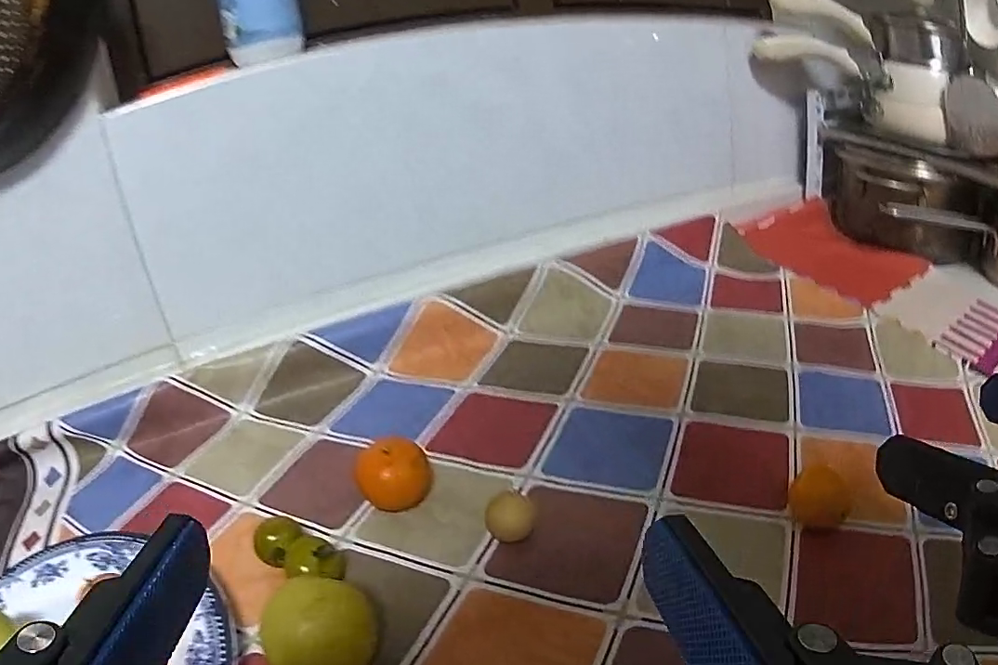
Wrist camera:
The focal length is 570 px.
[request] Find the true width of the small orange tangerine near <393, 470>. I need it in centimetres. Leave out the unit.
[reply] 4.0
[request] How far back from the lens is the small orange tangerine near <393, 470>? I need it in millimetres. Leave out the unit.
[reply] 301
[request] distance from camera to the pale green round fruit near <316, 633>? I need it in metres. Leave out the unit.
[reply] 0.204
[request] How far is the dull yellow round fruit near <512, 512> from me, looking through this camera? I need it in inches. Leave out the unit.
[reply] 10.7
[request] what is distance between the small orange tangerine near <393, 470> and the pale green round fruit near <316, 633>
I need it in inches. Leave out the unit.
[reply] 4.4
